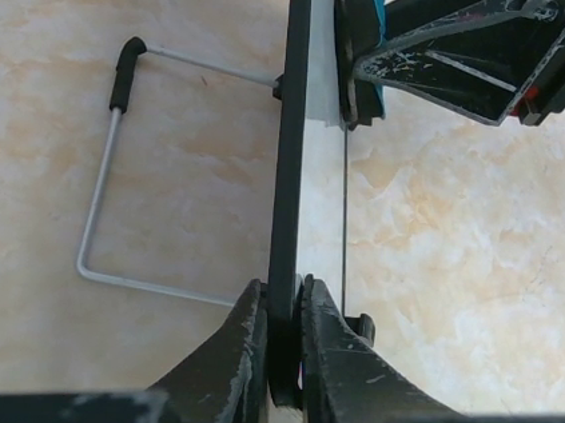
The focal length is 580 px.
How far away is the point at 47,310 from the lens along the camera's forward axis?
0.910ft

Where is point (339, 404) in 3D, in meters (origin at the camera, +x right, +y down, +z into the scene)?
(0.007, 0.025, 0.074)

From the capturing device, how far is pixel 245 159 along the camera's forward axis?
1.187ft

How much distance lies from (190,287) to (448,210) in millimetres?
210

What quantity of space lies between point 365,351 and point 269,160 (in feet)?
0.918

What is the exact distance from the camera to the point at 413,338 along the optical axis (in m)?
0.367

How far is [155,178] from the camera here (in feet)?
1.084

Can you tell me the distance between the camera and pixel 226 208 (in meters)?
0.343

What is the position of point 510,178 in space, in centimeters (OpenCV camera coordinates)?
(18.8, -2.7, 47.3)

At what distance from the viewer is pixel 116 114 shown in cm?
33.2

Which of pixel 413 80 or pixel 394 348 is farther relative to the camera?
pixel 394 348

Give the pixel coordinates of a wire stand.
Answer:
(127, 75)

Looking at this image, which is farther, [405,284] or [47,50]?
[405,284]

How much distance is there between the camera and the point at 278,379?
4.80 inches

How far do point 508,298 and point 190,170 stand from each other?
9.81 inches

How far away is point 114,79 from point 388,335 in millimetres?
227

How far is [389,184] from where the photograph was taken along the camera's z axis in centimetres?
40.9

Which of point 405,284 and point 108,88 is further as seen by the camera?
point 405,284
